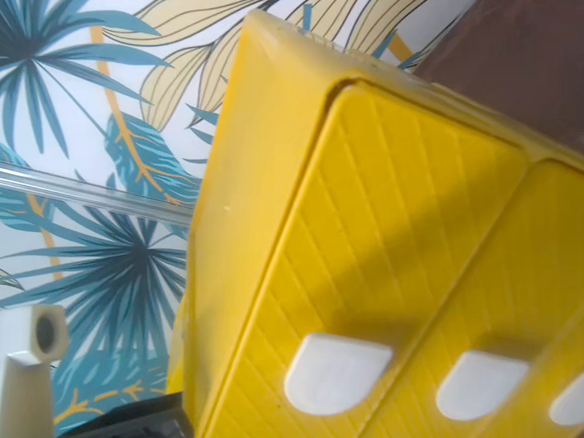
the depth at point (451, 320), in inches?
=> Roughly 6.1 inches.
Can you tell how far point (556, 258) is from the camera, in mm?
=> That's 153 millimeters.
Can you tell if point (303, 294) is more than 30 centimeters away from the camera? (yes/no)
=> no
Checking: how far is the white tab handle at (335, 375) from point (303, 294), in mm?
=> About 34 millimeters, straight-line.
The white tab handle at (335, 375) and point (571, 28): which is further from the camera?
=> That's point (571, 28).
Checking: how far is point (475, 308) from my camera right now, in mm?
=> That's 155 millimeters.
